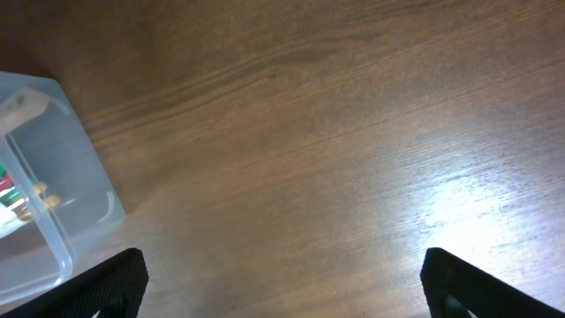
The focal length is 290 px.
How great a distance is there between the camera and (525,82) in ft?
0.839

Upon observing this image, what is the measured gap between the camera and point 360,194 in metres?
0.292

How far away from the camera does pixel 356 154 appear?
283 mm

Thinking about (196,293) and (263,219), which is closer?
(263,219)

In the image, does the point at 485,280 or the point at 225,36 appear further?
the point at 225,36

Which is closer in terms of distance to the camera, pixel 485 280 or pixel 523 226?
pixel 485 280

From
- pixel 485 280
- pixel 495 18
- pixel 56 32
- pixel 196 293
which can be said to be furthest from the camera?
pixel 196 293

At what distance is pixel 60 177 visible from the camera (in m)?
0.246

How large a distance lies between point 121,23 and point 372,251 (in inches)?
13.46

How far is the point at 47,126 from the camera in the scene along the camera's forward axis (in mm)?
255

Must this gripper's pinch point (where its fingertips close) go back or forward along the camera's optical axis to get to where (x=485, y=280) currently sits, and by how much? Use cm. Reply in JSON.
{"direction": "back", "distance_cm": 2.7}

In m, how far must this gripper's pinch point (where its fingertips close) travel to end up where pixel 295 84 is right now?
0.207

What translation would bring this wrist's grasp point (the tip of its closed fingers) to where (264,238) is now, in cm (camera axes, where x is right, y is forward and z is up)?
(-1.7, 21.7, -5.2)

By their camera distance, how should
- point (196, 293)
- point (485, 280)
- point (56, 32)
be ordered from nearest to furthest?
point (485, 280)
point (56, 32)
point (196, 293)

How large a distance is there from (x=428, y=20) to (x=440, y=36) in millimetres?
17

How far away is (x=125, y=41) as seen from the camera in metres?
0.276

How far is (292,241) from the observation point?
1.018 feet

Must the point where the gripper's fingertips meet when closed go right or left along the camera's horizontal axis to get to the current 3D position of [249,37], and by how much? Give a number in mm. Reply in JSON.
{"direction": "left", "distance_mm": 28}

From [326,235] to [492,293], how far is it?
0.248m

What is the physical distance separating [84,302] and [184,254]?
27.4 cm

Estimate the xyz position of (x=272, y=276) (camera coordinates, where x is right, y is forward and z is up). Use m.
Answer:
(-0.009, 0.322, -0.134)

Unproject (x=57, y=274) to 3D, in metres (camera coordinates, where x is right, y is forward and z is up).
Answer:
(-0.184, 0.235, -0.096)

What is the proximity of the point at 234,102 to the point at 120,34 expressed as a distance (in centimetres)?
12.8

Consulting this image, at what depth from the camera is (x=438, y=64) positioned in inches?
10.18

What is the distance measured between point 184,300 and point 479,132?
1.204 feet

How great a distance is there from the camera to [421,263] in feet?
0.997

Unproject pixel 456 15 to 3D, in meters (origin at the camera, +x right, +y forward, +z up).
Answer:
(0.155, 0.248, 0.125)
